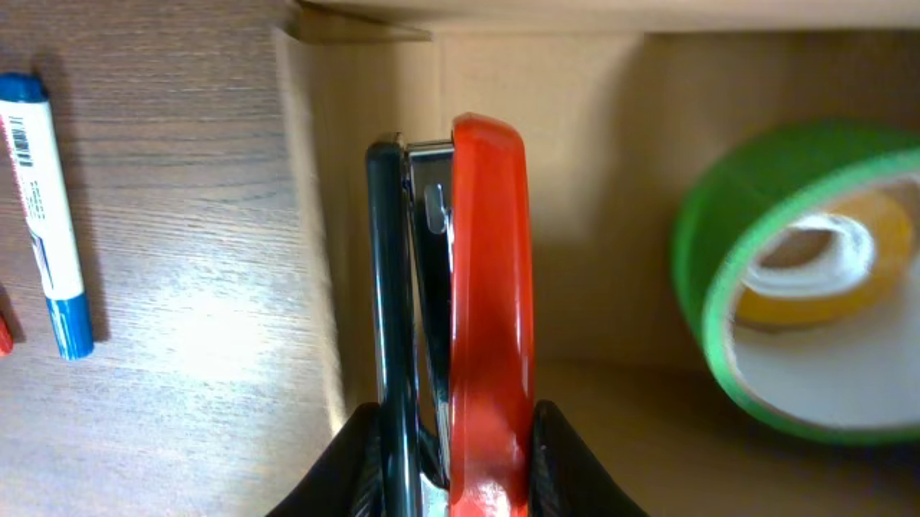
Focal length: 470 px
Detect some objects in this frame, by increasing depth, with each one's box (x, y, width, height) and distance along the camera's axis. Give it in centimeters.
green tape roll: [671, 122, 249, 322], 13.1 cm
yellow tape roll: [736, 191, 178, 135], 14.8 cm
cardboard box: [276, 0, 644, 516], 15.8 cm
blue and white marker: [0, 73, 93, 287], 18.0 cm

